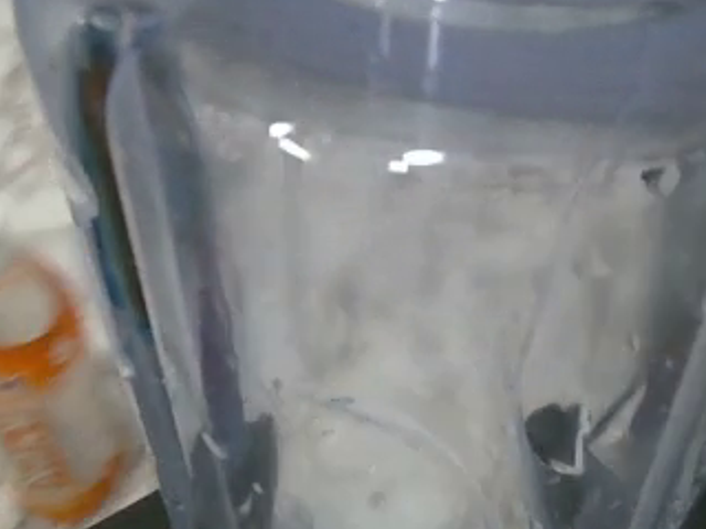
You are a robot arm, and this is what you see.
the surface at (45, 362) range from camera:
35.7 centimeters.
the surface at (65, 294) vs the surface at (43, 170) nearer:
The surface at (65, 294).
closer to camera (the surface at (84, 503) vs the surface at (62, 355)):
The surface at (62, 355).
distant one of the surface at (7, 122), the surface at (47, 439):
The surface at (7, 122).
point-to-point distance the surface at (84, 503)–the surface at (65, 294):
14.4 centimeters.
